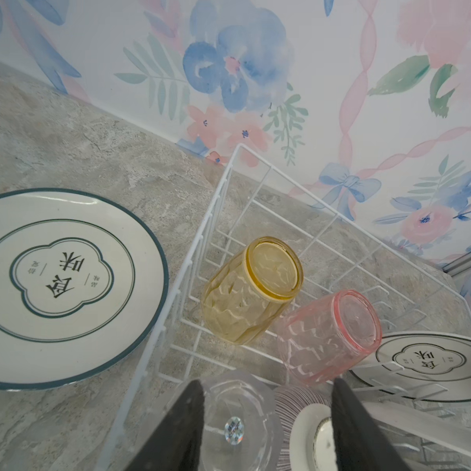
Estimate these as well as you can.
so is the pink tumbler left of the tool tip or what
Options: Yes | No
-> No
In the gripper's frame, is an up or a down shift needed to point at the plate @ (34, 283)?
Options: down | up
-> down
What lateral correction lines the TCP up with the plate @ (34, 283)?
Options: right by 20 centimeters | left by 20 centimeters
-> left by 20 centimeters
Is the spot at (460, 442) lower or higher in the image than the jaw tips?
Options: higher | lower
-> lower
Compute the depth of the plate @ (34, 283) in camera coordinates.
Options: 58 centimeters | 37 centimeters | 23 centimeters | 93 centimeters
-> 23 centimeters
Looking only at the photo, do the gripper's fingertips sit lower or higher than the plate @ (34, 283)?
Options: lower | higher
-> lower
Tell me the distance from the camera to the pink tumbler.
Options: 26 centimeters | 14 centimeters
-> 26 centimeters
